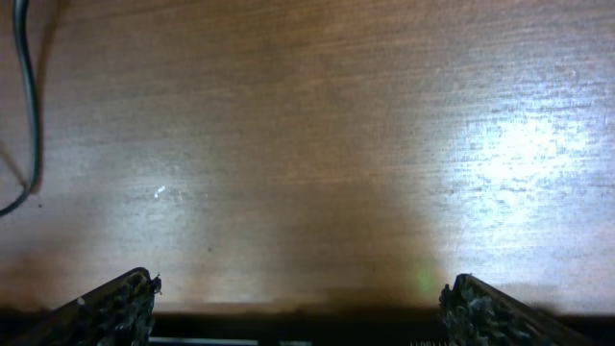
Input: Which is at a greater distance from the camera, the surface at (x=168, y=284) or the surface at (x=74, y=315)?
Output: the surface at (x=168, y=284)
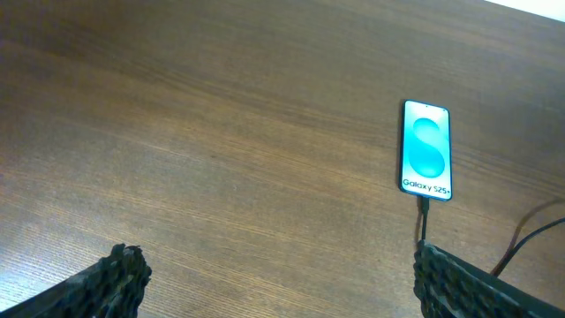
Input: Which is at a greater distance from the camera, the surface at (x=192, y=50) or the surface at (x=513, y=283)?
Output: the surface at (x=192, y=50)
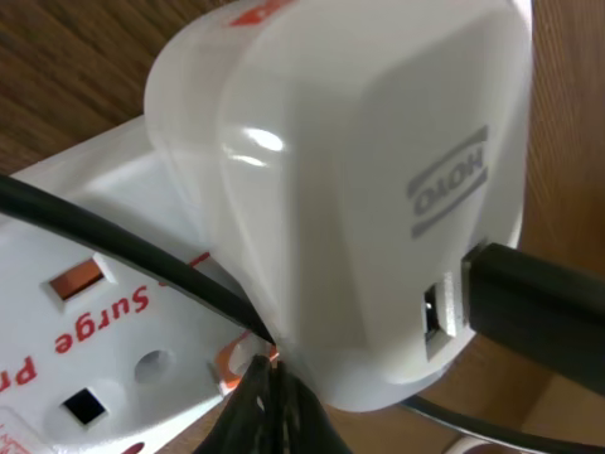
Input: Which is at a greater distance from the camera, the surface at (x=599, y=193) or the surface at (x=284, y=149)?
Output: the surface at (x=599, y=193)
